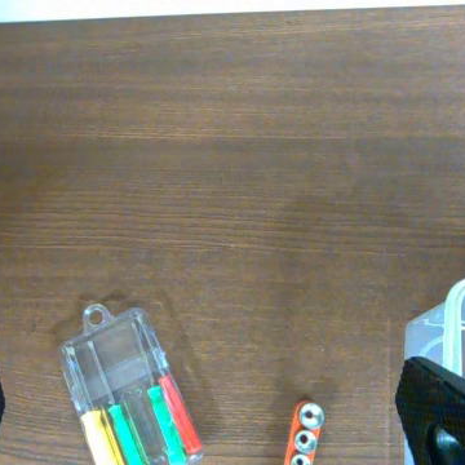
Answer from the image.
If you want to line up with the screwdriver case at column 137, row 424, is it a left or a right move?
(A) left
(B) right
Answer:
(A) left
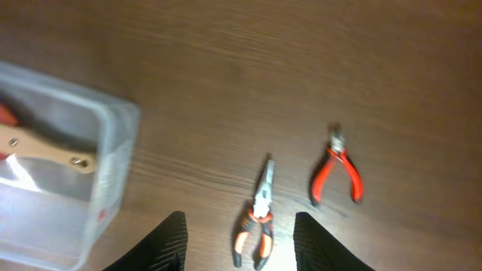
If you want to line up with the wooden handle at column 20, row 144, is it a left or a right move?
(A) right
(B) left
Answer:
(B) left
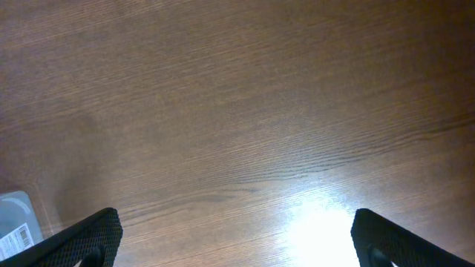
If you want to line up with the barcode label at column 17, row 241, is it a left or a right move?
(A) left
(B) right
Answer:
(A) left
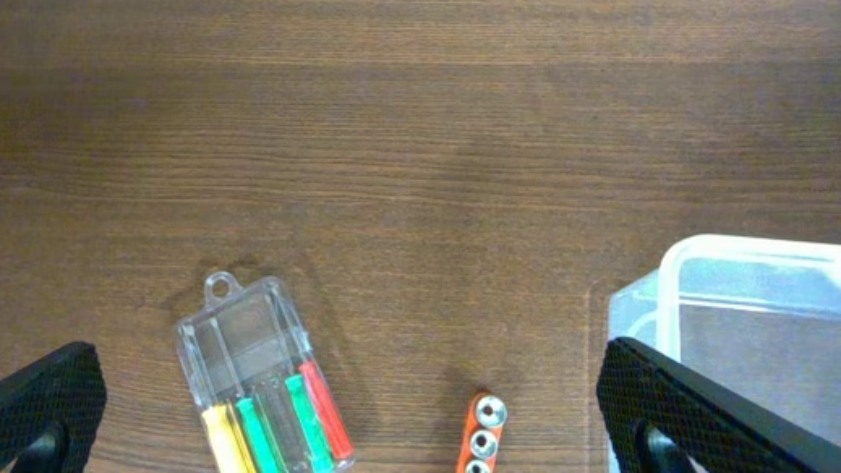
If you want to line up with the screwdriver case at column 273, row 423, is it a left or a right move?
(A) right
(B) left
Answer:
(B) left
